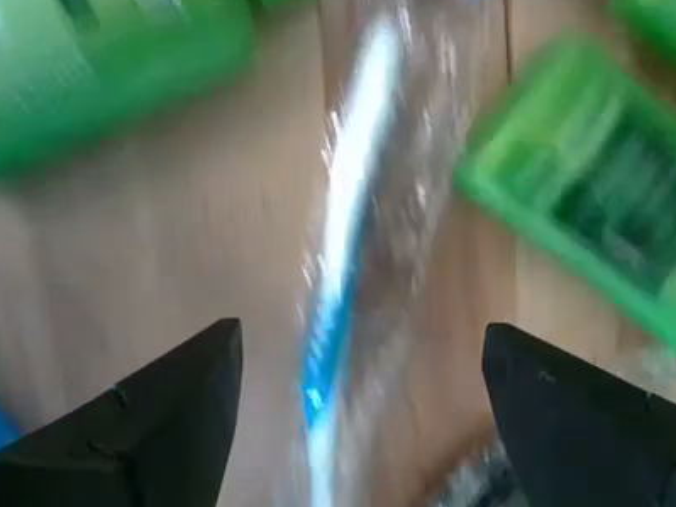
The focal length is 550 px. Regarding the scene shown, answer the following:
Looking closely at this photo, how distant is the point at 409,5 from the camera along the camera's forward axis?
0.397ft

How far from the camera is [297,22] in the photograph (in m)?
0.121

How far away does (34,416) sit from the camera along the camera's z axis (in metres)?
0.135

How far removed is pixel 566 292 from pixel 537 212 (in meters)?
0.035

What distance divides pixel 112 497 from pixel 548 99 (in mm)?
98

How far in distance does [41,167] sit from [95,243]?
0.069 ft

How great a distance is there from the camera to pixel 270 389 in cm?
13.7

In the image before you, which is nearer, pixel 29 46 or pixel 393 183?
pixel 29 46

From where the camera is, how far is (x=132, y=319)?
0.132 meters

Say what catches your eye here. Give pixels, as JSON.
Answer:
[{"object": "clear-wrapped stick", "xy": [343, 239]}]

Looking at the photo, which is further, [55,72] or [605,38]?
[605,38]

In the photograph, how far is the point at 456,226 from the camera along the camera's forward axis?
13.2 cm

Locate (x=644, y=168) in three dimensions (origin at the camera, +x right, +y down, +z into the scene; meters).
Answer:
(0.059, -0.016, 0.107)

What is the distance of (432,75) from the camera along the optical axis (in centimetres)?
12.4

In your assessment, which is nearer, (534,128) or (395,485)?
(534,128)

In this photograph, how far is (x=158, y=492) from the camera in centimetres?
6.2

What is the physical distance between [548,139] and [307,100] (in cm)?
5.2

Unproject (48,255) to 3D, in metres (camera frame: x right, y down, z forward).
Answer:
(-0.069, 0.000, 0.128)
